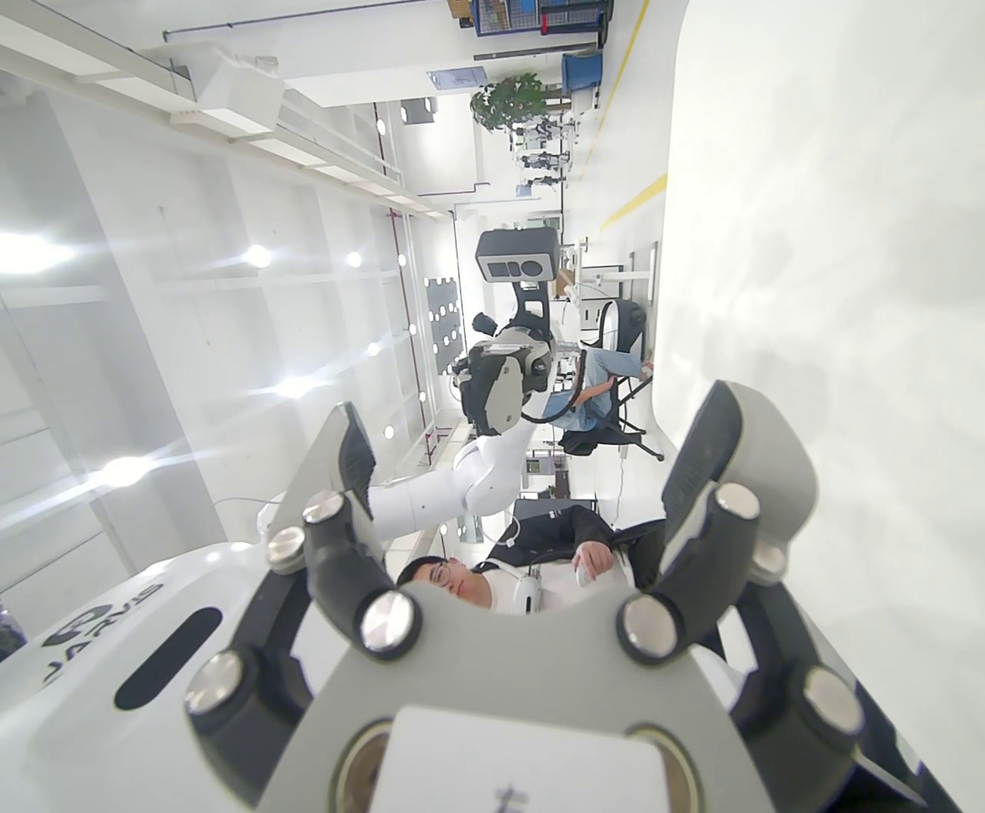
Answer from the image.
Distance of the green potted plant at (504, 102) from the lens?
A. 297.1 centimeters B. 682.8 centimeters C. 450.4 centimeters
C
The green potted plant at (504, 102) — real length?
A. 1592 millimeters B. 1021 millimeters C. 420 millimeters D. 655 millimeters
B
